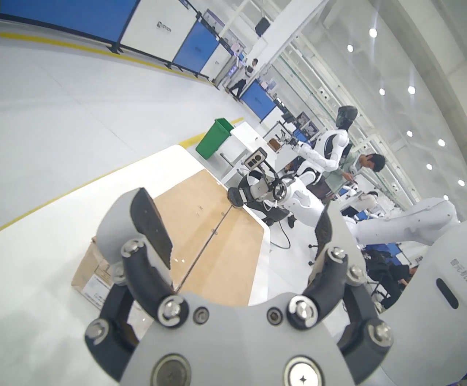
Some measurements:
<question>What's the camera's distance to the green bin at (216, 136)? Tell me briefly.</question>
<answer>Maybe 198 centimetres.</answer>
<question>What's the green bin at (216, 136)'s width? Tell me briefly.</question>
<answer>About 21 centimetres across.</answer>
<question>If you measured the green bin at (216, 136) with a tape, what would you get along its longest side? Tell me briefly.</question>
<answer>Probably 54 centimetres.</answer>
